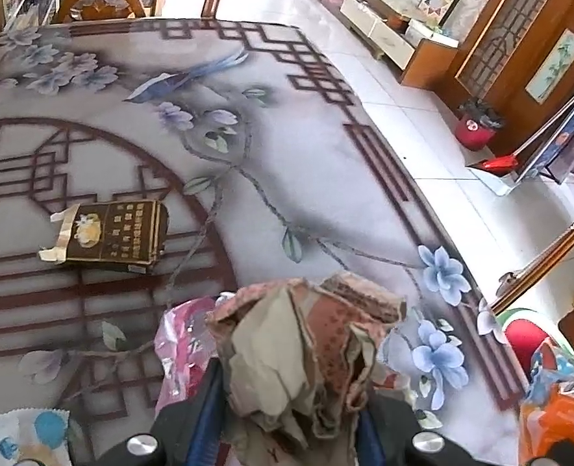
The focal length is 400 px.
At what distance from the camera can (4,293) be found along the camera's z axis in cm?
22.7

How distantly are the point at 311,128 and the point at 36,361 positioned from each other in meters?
0.355

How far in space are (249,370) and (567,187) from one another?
315.2 cm

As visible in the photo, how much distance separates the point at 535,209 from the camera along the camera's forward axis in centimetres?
203.7

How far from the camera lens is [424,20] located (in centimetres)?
241.1

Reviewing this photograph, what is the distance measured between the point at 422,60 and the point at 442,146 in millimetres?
685

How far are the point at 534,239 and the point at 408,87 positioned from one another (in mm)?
1275

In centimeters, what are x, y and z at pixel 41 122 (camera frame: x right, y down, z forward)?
(-24.2, -11.5, 33.4)

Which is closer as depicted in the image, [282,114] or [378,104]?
[282,114]

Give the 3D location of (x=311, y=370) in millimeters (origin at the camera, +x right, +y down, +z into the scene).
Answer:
(6, 32, 90)

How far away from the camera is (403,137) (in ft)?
6.522

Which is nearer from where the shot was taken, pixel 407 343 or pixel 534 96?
pixel 407 343

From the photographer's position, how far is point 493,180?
196.2 cm

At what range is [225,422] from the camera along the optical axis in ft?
0.321

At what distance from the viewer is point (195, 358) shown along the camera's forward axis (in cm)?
20.5

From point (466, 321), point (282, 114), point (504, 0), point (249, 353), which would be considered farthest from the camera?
point (504, 0)

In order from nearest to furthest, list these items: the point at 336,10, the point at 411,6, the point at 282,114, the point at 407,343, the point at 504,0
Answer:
the point at 407,343 → the point at 282,114 → the point at 504,0 → the point at 411,6 → the point at 336,10

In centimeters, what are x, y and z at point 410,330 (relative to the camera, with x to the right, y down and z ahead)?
(10.0, 7.7, 30.7)

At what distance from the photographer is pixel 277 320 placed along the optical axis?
97 millimetres

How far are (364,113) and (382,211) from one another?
6.88 inches

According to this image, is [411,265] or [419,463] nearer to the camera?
[419,463]

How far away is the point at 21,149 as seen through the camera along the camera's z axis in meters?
0.308

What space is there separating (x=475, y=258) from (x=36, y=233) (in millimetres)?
1651
